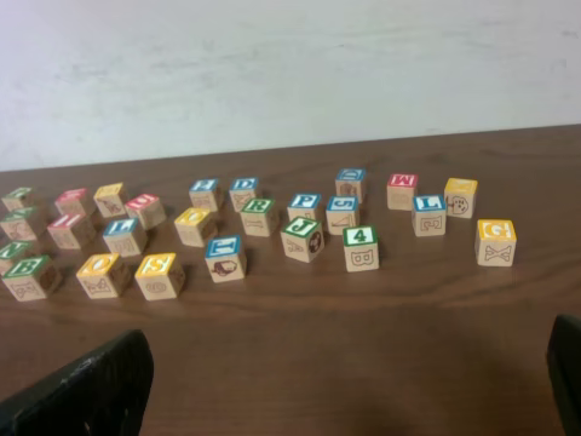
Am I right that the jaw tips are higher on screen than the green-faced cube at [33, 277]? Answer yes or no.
no
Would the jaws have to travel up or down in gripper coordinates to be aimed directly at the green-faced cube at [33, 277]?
down
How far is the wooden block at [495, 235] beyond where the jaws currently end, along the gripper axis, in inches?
9.1in
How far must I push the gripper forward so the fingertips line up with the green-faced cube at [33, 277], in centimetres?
23.3cm
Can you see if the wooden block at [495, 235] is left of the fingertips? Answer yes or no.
no
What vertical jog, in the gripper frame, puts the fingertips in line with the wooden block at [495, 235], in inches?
down: 3.4in
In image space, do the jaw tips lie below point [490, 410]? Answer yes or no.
no
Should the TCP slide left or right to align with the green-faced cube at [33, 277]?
left
